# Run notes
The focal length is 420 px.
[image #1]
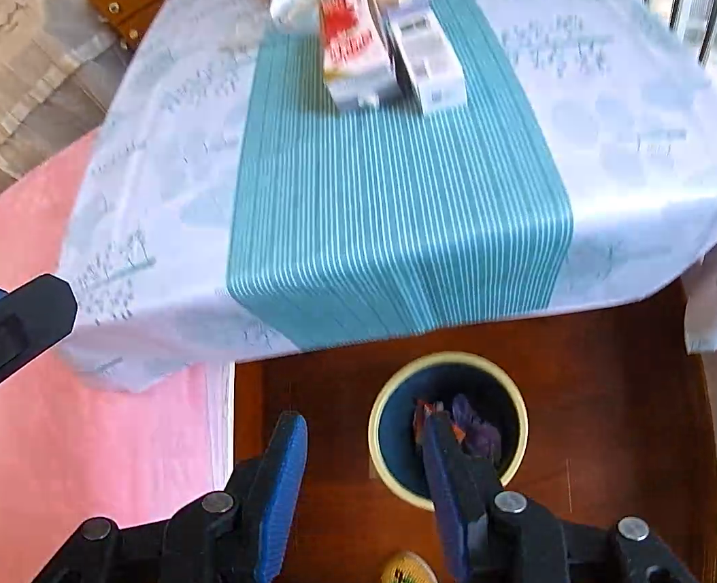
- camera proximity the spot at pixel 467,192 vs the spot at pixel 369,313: The spot at pixel 467,192.
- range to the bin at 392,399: 678 mm.
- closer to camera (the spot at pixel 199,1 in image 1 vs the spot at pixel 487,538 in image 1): The spot at pixel 487,538 in image 1.
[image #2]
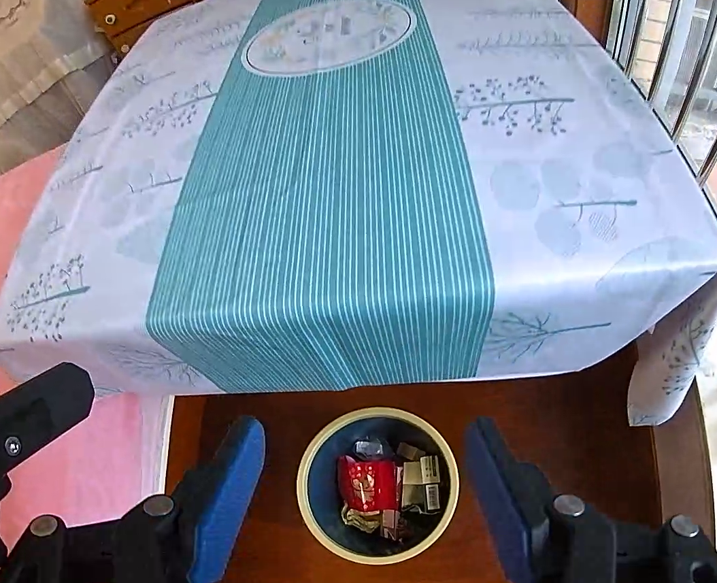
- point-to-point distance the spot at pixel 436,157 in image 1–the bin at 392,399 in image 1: 486 mm.
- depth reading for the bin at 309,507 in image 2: 597 mm.
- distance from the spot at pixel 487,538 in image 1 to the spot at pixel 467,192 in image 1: 223 mm.
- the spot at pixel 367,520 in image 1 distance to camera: 805 mm.
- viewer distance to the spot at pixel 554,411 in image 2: 786 mm.
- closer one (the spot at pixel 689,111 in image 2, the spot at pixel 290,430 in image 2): The spot at pixel 689,111 in image 2.
